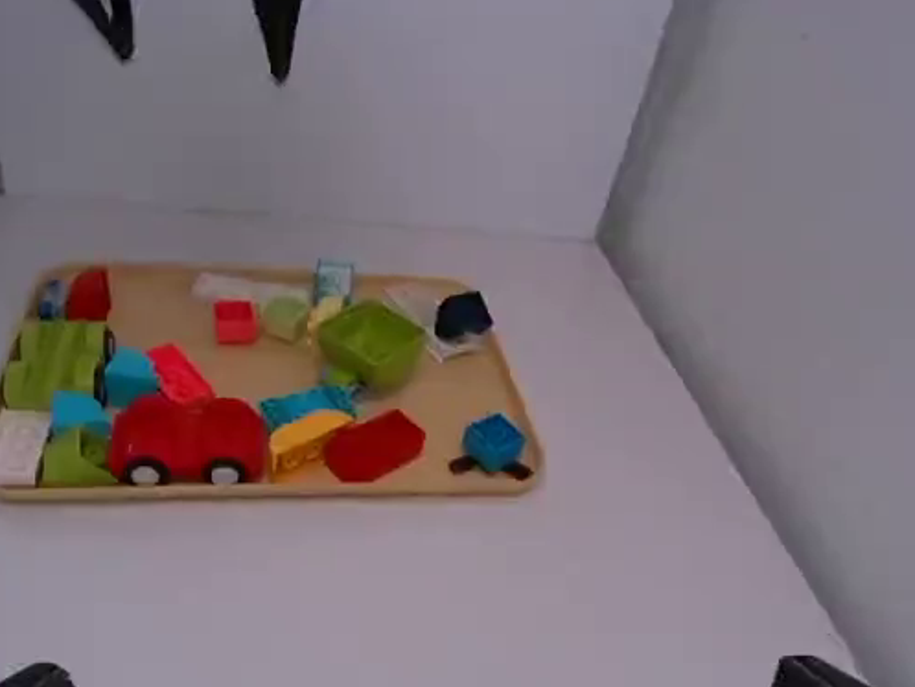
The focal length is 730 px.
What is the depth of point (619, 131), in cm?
74.8
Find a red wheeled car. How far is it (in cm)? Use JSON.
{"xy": [210, 441], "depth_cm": 45.5}
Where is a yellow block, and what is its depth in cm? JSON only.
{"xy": [297, 444], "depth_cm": 46.4}
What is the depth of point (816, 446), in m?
0.518
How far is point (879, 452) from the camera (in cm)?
46.5
